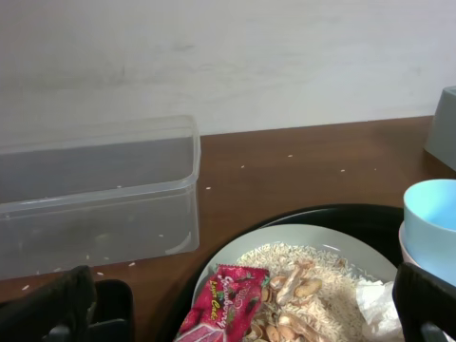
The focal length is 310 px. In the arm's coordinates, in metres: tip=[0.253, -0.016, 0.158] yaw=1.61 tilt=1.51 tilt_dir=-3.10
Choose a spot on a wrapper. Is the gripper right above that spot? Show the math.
Wrapper: pixel (226, 303)
Where the gripper would land: below the image
Offset right in the image ≈ -0.021 m
Offset up in the image ≈ 0.090 m
Image right, in the arm's axes = (cos(yaw), sin(yaw)) = (cos(1.61), sin(1.61)) = (-0.039, 0.999)
Image up, in the arm's axes = (-sin(yaw), cos(yaw)) = (-0.999, -0.039)
Move = offset right × image right + offset up × image up = -0.021 × (-0.039, 0.999) + 0.090 × (-0.999, -0.039) = (-0.089, -0.024) m
New position = tip + move = (0.253, -0.016) + (-0.089, -0.024) = (0.164, -0.040) m
Length of the move = √((-0.089)² + (-0.024)²) = 0.092 m
Lined up (within 0.02 m)? 0.092 ≥ 0.02, so no
